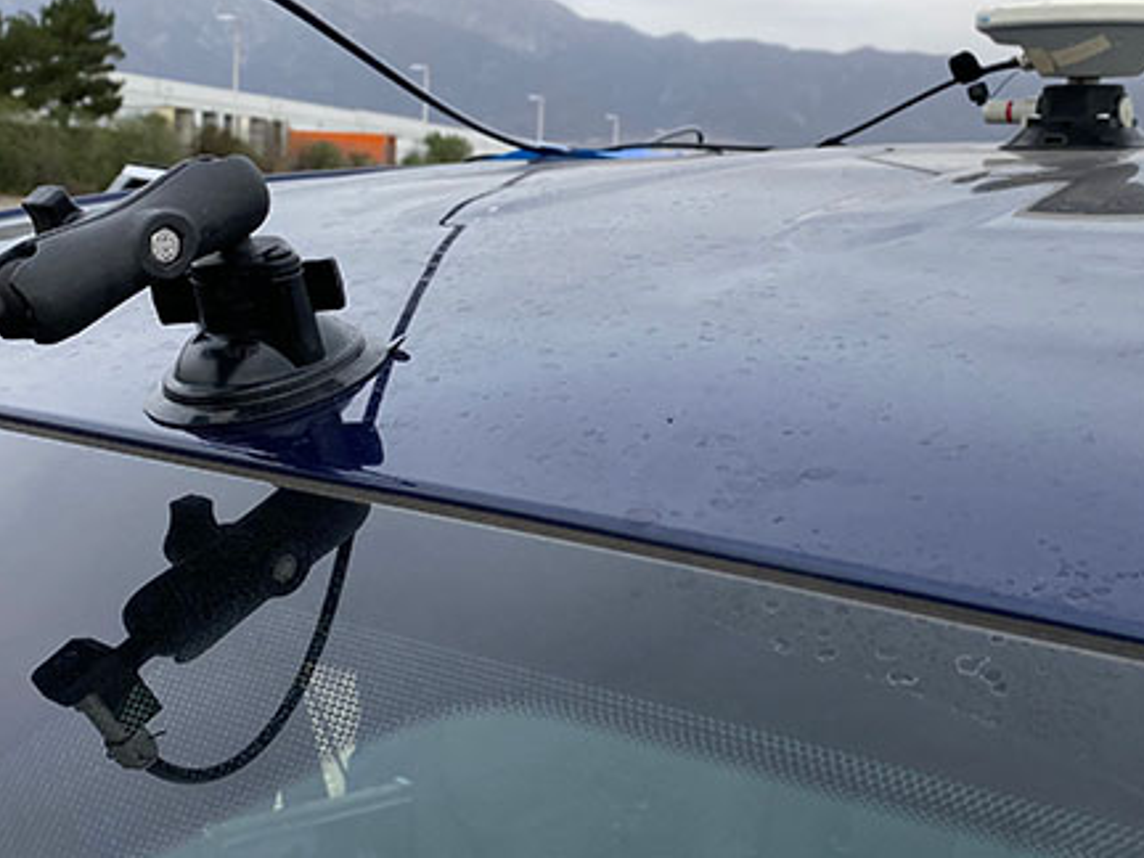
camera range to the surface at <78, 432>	66.8cm
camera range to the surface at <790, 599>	53.6cm
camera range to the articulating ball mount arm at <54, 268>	58.5cm
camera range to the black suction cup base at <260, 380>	64.2cm
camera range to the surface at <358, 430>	63.1cm
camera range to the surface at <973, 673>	51.3cm
